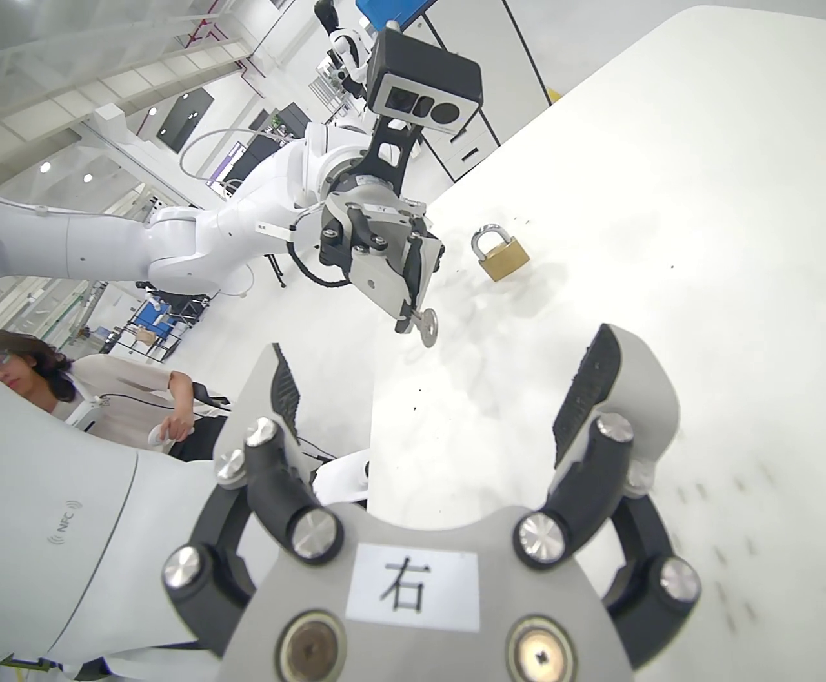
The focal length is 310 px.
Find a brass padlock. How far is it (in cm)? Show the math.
Pixel: (508, 256)
Opposite edges: (479, 262), (513, 238)
Apparent size = sqrt((513 - 479)**2 + (262 - 238)**2) = 42 px
Actual size ~ 4.1 cm
Depth = focal length * actual size / apparent size = 310 * 4.1 / 42 = 30.3 cm
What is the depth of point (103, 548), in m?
0.248
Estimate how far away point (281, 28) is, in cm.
448.9
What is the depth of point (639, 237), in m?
0.252
